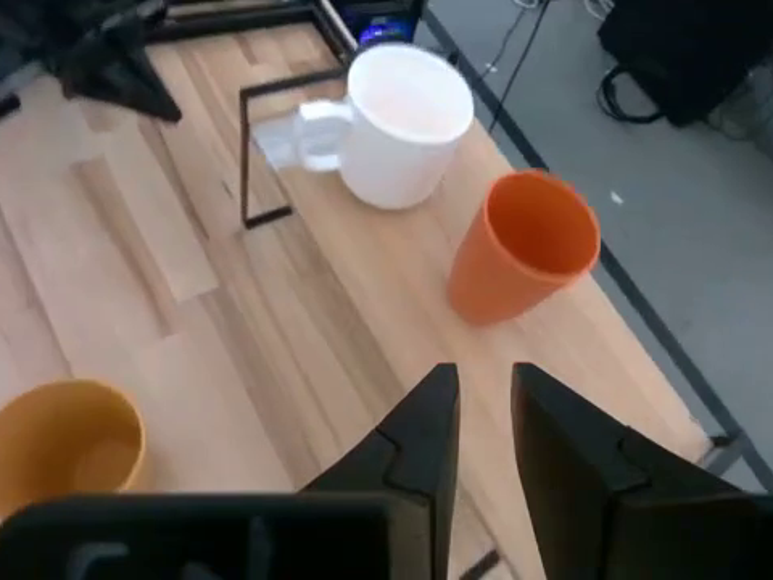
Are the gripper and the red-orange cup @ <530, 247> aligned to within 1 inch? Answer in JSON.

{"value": false}

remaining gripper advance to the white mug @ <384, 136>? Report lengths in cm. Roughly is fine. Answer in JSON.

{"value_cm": 25}

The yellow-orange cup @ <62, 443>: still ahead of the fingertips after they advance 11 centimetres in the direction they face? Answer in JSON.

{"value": true}

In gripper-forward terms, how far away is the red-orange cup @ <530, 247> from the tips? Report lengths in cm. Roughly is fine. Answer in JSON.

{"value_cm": 26}

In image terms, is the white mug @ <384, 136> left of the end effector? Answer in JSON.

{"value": true}

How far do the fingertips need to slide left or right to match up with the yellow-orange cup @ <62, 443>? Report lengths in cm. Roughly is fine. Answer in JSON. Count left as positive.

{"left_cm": 27}

